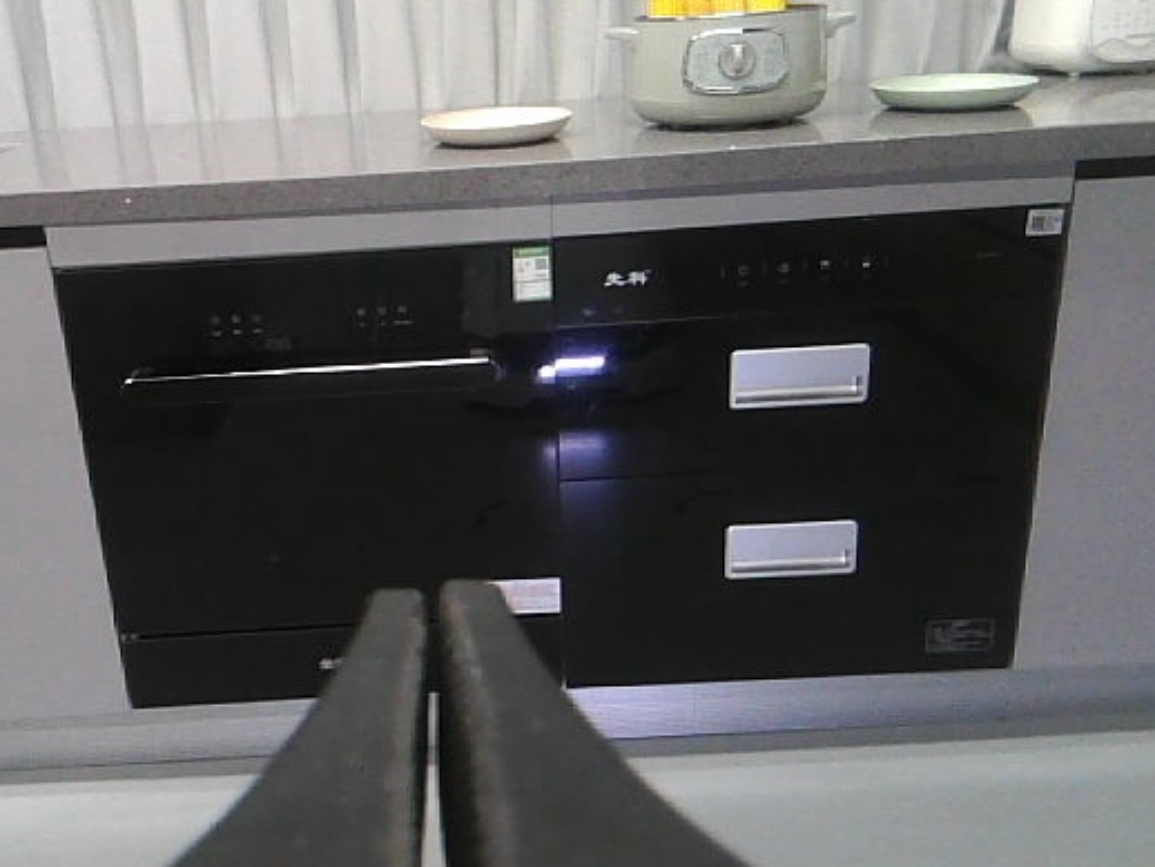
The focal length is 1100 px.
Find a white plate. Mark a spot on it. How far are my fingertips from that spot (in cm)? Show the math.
Where the fingertips would meet: pixel (426, 662), depth ≈ 12.0 cm
White plate: pixel (549, 119), depth ≈ 136.5 cm
Forward = object depth - fingertip depth = 136.5 - 12.0 = 124.5 cm
Right of the fingertips ≈ 15.4 cm
Down from the fingertips ≈ -36.0 cm
Straight-line distance = sqrt(forward^2 + right^2 + down^2) = sqrt(124.5^2 + 15.4^2 + (-36.0)^2) = 130.5 cm
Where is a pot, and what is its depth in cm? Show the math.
Location: (712, 67)
Edges: (628, 75), (826, 61)
Apparent size = sqrt((826 - 628)^2 + (75 - 61)^2) = 198 px
Real size ≈ 23.5 cm
Depth = focal length * real size / apparent size = 1100 * 23.5 / 198 = 130.6 cm
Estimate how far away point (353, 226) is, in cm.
127.4
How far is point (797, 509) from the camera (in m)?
1.398
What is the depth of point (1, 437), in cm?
135.8
